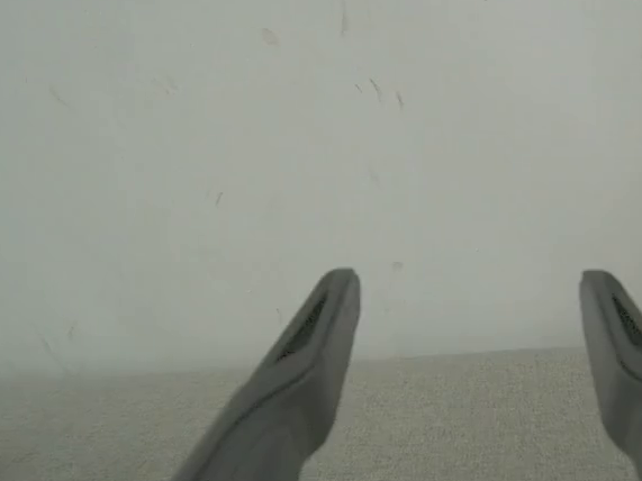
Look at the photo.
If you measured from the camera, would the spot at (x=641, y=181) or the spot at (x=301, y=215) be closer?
The spot at (x=641, y=181).

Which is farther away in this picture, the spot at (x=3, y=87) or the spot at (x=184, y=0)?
The spot at (x=3, y=87).

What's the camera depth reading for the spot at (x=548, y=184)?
~43.3 cm.

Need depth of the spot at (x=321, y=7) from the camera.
~42.7 cm.

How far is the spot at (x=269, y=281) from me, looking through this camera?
~55.9 cm.

